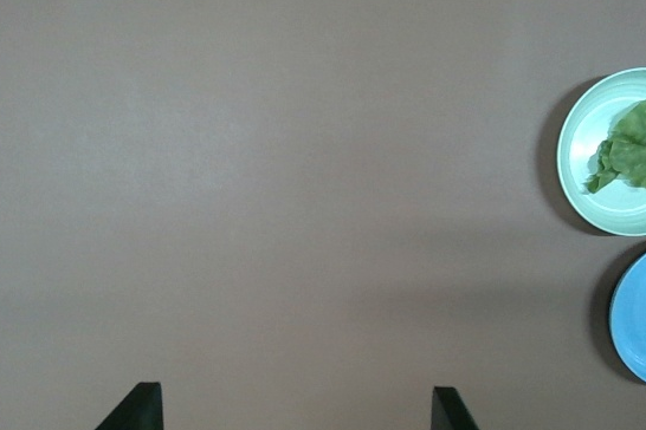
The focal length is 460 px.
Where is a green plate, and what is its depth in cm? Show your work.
Location: (624, 209)
Endpoints: (628, 70), (628, 235)
Size in the image = 235 - 70 = 165 px
Physical size ~ 19.7 cm
Depth = focal length * physical size / size in the image = 460 * 19.7 / 165 = 54.9 cm
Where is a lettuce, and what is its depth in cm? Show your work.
Location: (643, 150)
Endpoints: (633, 108), (637, 185)
Size in the image = sqrt((637 - 633)**2 + (185 - 108)**2) = 77 px
Physical size ~ 9.4 cm
Depth = focal length * physical size / size in the image = 460 * 9.4 / 77 = 56.2 cm
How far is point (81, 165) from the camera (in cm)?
55.4
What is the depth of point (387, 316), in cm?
58.2
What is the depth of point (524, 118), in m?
0.559
